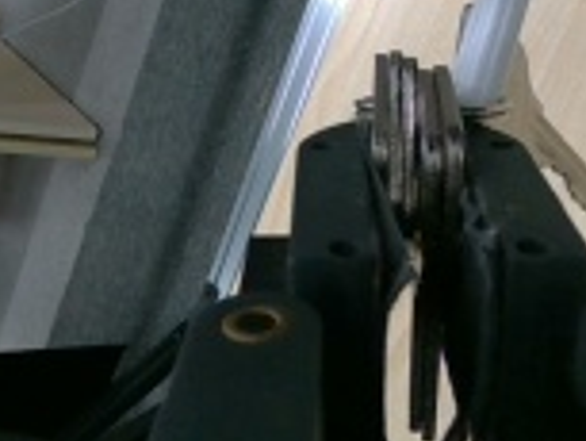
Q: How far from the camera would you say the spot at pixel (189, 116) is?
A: I'd estimate 166.4 centimeters.
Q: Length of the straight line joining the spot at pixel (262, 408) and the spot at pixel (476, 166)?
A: I get 4.6 centimeters.
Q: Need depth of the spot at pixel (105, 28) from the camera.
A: 189.5 centimeters from the camera.
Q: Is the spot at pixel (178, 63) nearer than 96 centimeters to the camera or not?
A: Nope.
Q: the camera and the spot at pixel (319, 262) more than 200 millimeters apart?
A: Nope.
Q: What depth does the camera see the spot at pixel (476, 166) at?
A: Somewhere near 9.8 centimeters.
